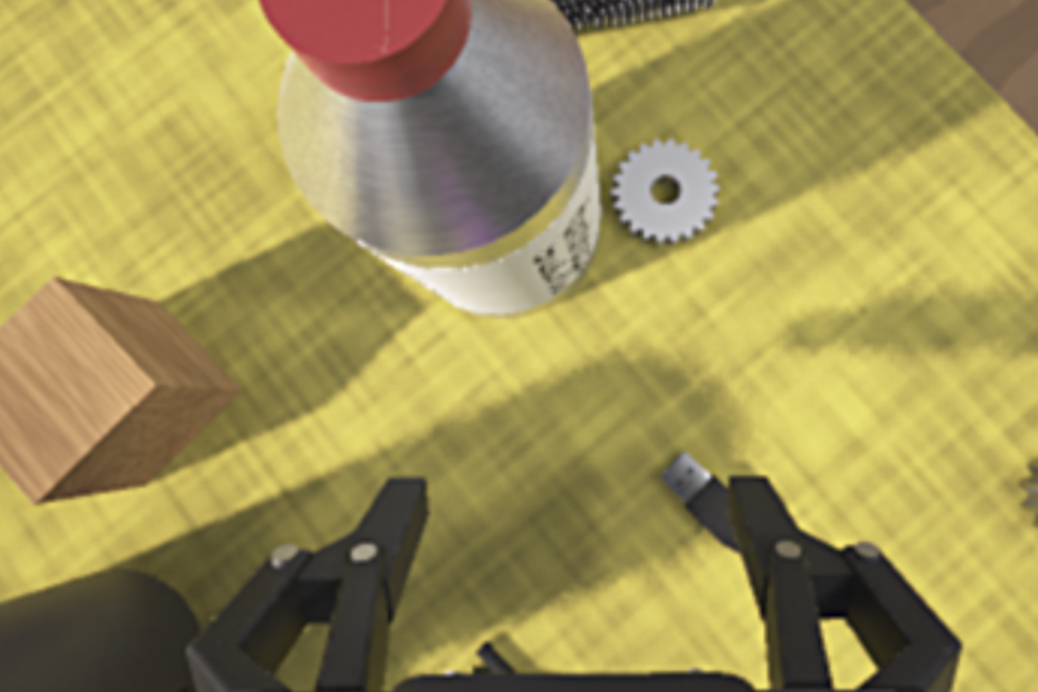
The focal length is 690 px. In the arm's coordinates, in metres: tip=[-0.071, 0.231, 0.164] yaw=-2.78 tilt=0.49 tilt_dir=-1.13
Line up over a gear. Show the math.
Gear: pixel (669, 173)
Spot straight below the gripper: (589, 468)
Gap right in the picture: about 0.028 m
Gap up in the picture: about 0.100 m
Picture right, in the arm's axes = (cos(yaw), sin(yaw)) = (cos(-2.78), sin(-2.78)) = (-0.935, -0.354)
Picture up, in the arm's axes = (-sin(yaw), cos(yaw)) = (0.354, -0.935)
Move = gap right * picture right + gap up * picture up = 0.028 * (-0.935, -0.354) + 0.100 * (0.354, -0.935) = (0.009, -0.103) m
New position = tip + move = (-0.071, 0.231) + (0.009, -0.103) = (-0.062, 0.128) m
Distance to move = sqrt(0.009^2 + (-0.103)^2) = 0.103 m
Lined up to begin with (within 0.02 m)? 0.103 >= 0.02, so no
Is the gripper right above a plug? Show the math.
Plug: pixel (702, 497)
Spot straight below the gripper: (589, 468)
Gap right in the picture: about 0.037 m
Gap up in the picture: about -0.009 m
Picture right, in the arm's axes = (cos(yaw), sin(yaw)) = (cos(-2.78), sin(-2.78)) = (-0.935, -0.354)
Picture up, in the arm's axes = (-sin(yaw), cos(yaw)) = (0.354, -0.935)
Move = gap right * picture right + gap up * picture up = 0.037 * (-0.935, -0.354) + (-0.009) * (0.354, -0.935) = (-0.038, -0.005) m
New position = tip + move = (-0.071, 0.231) + (-0.038, -0.005) = (-0.109, 0.226) m
Distance to move = sqrt((-0.038)^2 + (-0.005)^2) = 0.038 m
Lined up (within 0.02 m)? 0.038 >= 0.02, so no
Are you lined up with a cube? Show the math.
Cube: pixel (85, 392)
Spot straight below the gripper: (589, 468)
Gap right in the picture: about -0.143 m
Gap up in the picture: about 0.026 m
Picture right, in the arm's axes = (cos(yaw), sin(yaw)) = (cos(-2.78), sin(-2.78)) = (-0.935, -0.354)
Picture up, in the arm's axes = (-sin(yaw), cos(yaw)) = (0.354, -0.935)
Move = gap right * picture right + gap up * picture up = -0.143 * (-0.935, -0.354) + 0.026 * (0.354, -0.935) = (0.143, 0.026) m
New position = tip + move = (-0.071, 0.231) + (0.143, 0.026) = (0.072, 0.257) m
Distance to move = sqrt(0.143^2 + 0.026^2) = 0.145 m
Lined up (within 0.02 m)? 0.145 >= 0.02, so no
